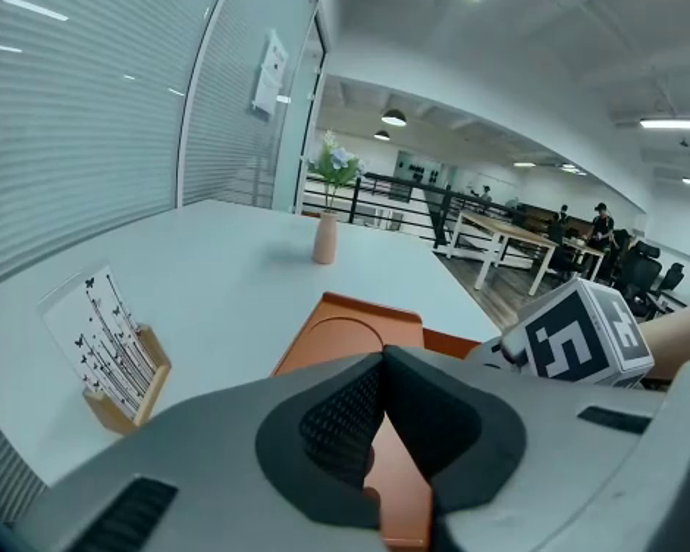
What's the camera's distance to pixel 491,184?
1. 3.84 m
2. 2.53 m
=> 1. 3.84 m
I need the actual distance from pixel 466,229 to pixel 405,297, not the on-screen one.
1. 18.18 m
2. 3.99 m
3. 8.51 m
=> 2. 3.99 m
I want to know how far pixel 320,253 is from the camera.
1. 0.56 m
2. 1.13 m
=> 1. 0.56 m
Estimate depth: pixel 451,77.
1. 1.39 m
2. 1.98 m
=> 2. 1.98 m
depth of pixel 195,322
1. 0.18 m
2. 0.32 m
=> 2. 0.32 m
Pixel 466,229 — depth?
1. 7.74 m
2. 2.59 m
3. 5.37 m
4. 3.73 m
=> 4. 3.73 m
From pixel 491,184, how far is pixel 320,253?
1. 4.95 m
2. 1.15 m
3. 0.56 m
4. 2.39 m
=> 1. 4.95 m
